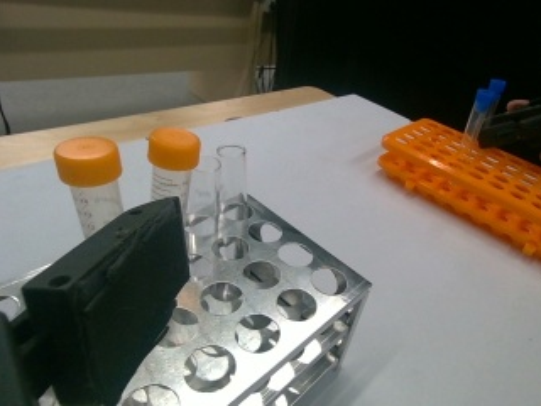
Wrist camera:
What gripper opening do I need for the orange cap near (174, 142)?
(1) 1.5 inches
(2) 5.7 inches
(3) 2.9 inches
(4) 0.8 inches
(4) 0.8 inches

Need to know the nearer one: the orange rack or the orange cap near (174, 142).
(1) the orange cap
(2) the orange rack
(1) the orange cap

